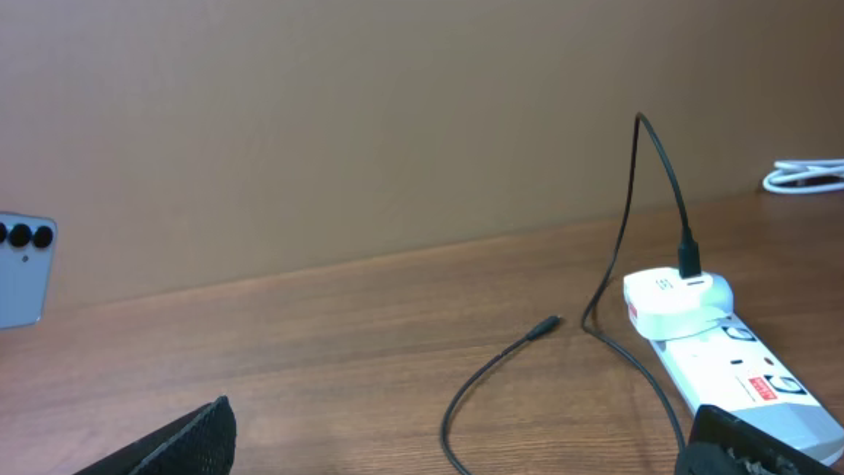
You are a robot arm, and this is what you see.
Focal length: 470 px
For my lab report, what is the width of the white plug at 678,306? Give it in millimetres. Digits only.
48
